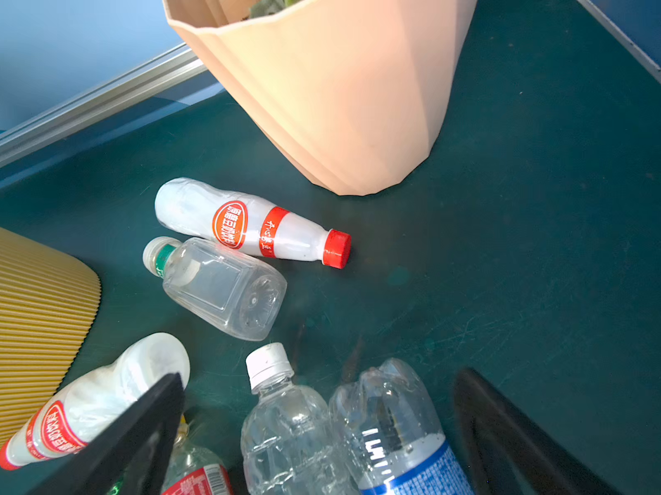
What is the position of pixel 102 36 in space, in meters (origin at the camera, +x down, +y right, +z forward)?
(-0.259, -0.299, 0.326)

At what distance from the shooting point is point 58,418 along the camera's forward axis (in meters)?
0.222

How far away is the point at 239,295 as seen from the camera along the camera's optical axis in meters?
0.208

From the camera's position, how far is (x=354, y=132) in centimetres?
17.9

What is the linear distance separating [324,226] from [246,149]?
0.535 feet

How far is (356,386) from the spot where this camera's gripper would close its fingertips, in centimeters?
9.9

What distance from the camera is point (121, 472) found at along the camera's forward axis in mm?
69

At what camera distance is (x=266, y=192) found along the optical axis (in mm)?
317

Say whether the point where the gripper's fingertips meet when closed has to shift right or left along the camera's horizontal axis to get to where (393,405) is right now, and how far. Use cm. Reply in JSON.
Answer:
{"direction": "right", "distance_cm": 4.4}

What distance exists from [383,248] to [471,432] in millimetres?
170

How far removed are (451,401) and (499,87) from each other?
270mm

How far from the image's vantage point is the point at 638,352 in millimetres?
189

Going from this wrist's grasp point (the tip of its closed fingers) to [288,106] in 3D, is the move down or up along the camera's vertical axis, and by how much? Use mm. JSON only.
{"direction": "up", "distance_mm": 121}

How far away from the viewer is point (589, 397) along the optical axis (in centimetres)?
18.8

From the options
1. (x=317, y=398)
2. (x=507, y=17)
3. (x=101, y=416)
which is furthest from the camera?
(x=507, y=17)

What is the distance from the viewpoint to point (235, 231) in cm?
24.8

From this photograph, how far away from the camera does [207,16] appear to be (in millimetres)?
197

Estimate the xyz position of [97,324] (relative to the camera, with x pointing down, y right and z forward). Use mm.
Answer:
(85, -280, 321)

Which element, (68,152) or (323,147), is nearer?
(323,147)

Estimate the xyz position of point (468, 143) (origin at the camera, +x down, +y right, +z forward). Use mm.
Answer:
(-92, 129, 267)

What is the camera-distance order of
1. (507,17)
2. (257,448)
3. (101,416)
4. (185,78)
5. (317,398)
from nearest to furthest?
(257,448)
(317,398)
(101,416)
(507,17)
(185,78)

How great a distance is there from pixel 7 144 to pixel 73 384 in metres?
0.403

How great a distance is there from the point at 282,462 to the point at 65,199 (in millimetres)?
531

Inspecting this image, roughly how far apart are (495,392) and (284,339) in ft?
0.636

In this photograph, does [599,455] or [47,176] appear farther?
[47,176]

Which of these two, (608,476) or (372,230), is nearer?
(608,476)

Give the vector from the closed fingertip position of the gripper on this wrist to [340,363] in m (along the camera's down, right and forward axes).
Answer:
(0.043, 0.016, 0.136)
